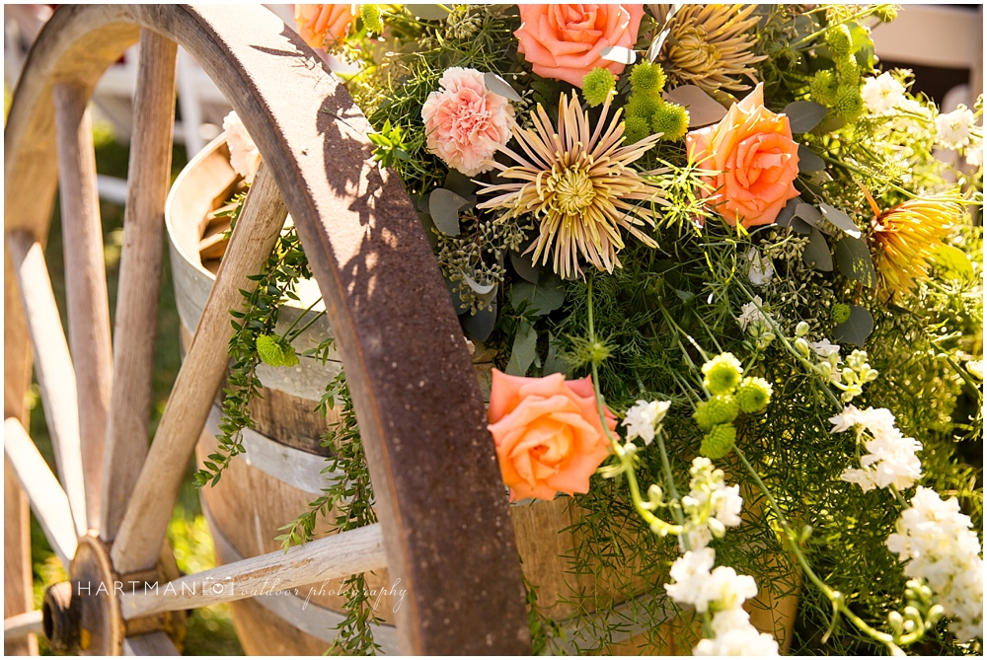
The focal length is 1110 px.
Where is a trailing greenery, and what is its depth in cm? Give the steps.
Location: (247, 346)
Opposite edges: (209, 482), (290, 228)
Size in pixels = √((290 - 209)² + (482 - 228)²) = 267 px
Actual size ≈ 16.9 cm
Distance = focal length · actual size / size in pixels = 1110 · 16.9 / 267 = 70.3 cm
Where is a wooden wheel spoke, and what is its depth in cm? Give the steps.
Location: (139, 278)
Opposite edges: (112, 539), (159, 37)
Size in pixels = √((159 - 112)² + (539 - 37)²) = 504 px
Actual size ≈ 40.5 cm
Distance = focal length · actual size / size in pixels = 1110 · 40.5 / 504 = 89.2 cm
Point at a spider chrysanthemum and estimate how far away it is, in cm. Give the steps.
Location: (576, 188)
Opposite edges: (533, 113), (618, 265)
Size in pixels = √((618 - 533)² + (265 - 113)²) = 174 px
Actual size ≈ 10.3 cm
Distance = focal length · actual size / size in pixels = 1110 · 10.3 / 174 = 65.7 cm
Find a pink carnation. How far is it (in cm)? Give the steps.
Location: (466, 121)
Opposite edges: (457, 66), (476, 174)
Size in pixels = √((476 - 457)² + (174 - 66)²) = 110 px
Actual size ≈ 6.5 cm
Distance = focal length · actual size / size in pixels = 1110 · 6.5 / 110 = 65.6 cm
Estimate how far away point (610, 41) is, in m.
0.677
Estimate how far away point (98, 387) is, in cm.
101.1
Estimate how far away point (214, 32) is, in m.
0.659
